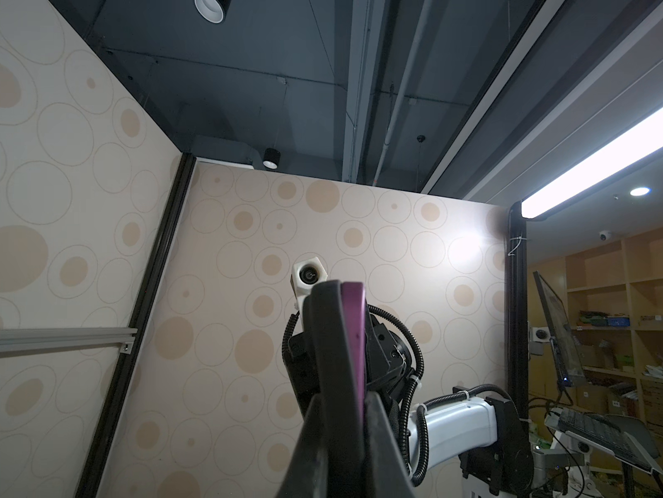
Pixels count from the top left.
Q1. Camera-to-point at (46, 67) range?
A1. ~49.3 cm.

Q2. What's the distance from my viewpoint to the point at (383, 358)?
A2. ~22.9 cm.

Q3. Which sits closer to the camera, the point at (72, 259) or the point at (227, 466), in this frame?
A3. The point at (72, 259).

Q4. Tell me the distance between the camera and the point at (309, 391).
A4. ~25.0 cm.

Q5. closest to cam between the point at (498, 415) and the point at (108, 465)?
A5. The point at (498, 415).

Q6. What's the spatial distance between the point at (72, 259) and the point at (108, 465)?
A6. ~49.2 cm.

